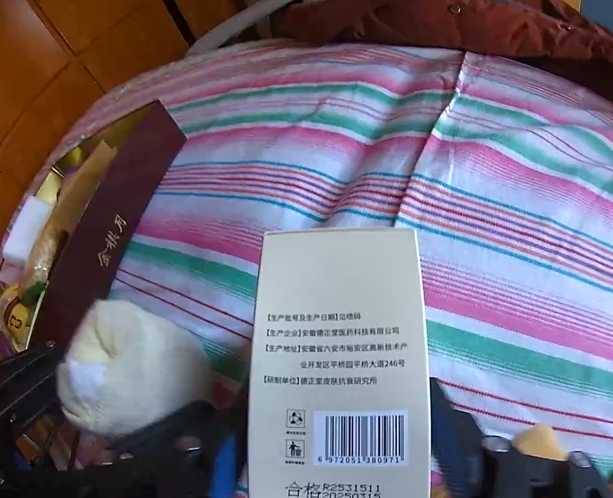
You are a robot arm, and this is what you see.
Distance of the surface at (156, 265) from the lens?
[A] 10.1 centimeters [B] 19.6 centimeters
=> B
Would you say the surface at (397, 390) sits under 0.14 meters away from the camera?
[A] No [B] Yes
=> B
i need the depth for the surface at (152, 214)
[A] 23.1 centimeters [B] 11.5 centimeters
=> A
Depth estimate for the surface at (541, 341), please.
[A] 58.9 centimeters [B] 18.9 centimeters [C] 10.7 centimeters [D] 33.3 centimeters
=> C
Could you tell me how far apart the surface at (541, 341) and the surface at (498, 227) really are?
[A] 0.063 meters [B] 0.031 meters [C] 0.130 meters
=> A
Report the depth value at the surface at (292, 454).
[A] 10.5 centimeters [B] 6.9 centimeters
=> B
